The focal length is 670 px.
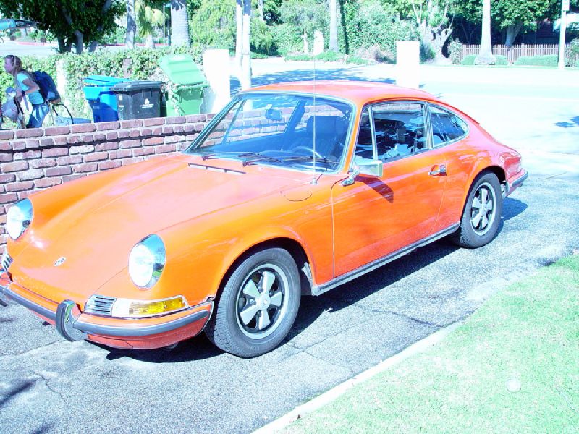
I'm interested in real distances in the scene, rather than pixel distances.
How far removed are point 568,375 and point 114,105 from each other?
289 inches

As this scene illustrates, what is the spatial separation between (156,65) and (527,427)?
11110mm

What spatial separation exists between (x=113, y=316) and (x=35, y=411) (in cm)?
68

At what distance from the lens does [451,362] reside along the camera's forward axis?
3.96 metres

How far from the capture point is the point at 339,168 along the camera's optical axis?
15.1 ft

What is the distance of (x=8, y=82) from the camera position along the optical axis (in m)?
13.8

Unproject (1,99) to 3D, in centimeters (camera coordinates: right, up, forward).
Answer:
(-595, 242, 1379)

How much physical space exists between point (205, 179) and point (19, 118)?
5235 millimetres

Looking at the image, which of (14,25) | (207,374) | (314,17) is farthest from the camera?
(314,17)

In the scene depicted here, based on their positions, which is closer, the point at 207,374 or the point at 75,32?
the point at 207,374

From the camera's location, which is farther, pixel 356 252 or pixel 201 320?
pixel 356 252

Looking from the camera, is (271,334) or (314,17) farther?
(314,17)

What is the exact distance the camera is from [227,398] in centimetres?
374

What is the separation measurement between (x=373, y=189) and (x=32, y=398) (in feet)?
8.43

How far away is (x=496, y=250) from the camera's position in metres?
6.13

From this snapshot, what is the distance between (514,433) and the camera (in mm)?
3236

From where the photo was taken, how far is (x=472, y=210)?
19.7 ft

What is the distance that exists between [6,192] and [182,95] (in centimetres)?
406

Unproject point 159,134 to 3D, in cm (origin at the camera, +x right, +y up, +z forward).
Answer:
(-144, 92, 741)

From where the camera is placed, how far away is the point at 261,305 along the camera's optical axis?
13.6 ft

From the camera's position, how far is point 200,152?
17.5 ft

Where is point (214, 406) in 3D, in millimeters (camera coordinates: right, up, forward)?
(-411, -1038, 3668)

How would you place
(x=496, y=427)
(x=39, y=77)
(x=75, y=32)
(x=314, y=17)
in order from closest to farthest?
(x=496, y=427) < (x=39, y=77) < (x=75, y=32) < (x=314, y=17)
